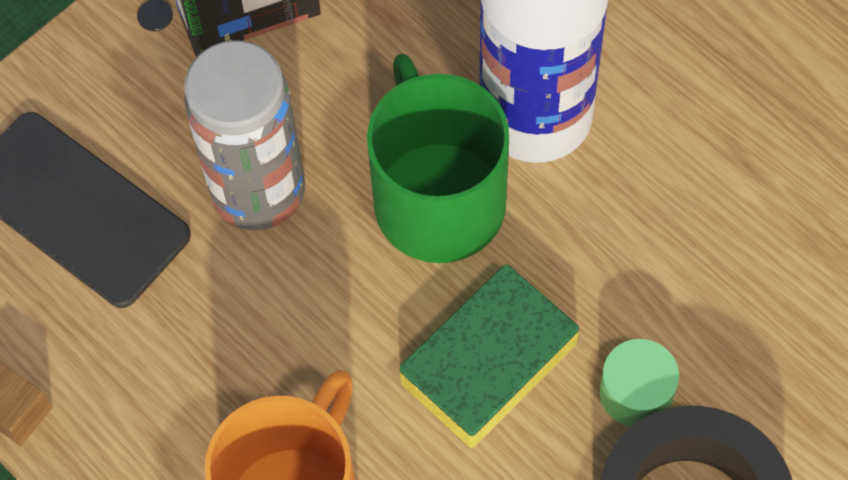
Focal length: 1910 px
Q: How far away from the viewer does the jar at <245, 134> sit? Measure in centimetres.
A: 112.5 cm
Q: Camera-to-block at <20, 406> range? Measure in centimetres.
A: 116.7 cm
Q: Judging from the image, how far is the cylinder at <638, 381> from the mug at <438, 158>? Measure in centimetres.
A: 20.9 cm
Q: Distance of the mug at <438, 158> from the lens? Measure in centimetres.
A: 125.9 cm
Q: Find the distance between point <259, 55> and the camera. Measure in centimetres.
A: 112.7 cm
